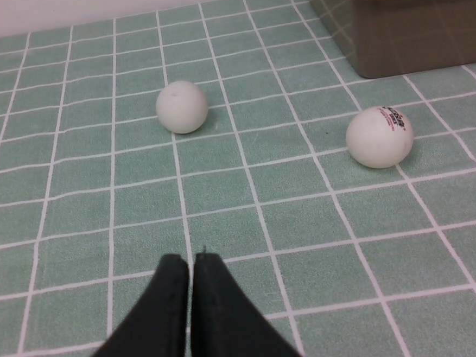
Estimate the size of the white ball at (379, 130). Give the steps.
Real span ≈ 4.0 cm
Edge pixels: (379, 106), (379, 168)
Span in pixels = 168 - 106 = 62 px
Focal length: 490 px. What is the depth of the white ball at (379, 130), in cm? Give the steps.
Distance from the camera = focal length · real span / span in pixels = 490 · 4.0 / 62 = 31.6 cm
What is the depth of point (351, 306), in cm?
25.4
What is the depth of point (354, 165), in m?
0.332
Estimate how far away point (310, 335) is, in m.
0.244
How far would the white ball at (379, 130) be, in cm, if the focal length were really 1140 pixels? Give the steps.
Distance from the camera = focal length · real span / span in pixels = 1140 · 4.0 / 62 = 73.5 cm
